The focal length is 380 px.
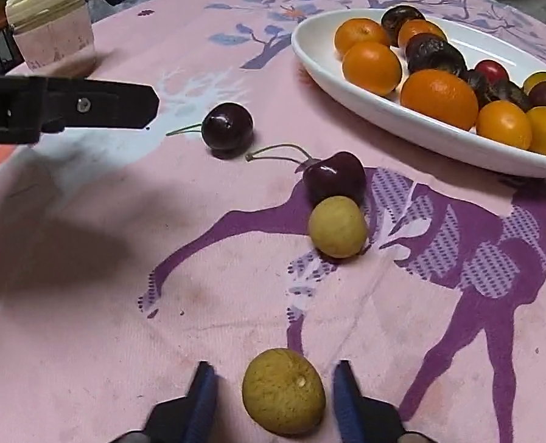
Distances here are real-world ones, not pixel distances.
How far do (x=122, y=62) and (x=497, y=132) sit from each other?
331mm

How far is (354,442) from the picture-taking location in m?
0.080

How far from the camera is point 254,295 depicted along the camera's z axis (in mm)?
146

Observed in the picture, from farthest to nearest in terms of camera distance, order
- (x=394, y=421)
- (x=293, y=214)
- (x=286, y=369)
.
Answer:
(x=293, y=214), (x=286, y=369), (x=394, y=421)

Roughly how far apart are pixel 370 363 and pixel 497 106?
0.534 feet

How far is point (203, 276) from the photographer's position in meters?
0.153

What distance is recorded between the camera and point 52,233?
0.576 ft

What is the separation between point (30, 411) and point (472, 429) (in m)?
0.165

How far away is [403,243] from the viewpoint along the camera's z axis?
0.528ft

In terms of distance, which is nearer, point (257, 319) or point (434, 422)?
point (434, 422)

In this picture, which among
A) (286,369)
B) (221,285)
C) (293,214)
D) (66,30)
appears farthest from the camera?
(66,30)

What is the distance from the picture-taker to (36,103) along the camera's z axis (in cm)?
8.6

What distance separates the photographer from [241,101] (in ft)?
0.822

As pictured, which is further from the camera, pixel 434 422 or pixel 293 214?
pixel 293 214

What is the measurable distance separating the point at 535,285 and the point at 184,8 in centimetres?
51.3

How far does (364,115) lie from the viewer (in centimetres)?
20.1

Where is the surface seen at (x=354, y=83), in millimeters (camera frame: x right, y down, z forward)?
(52, -90, 227)

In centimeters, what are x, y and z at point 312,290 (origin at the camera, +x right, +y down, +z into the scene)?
(1.6, 2.7, 14.7)

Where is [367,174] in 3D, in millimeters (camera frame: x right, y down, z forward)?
(49, -26, 192)

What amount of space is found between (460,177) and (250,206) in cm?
11.7

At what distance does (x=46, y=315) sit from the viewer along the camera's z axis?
0.460 ft

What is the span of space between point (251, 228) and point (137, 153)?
3.91 inches

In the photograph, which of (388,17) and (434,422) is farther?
(388,17)
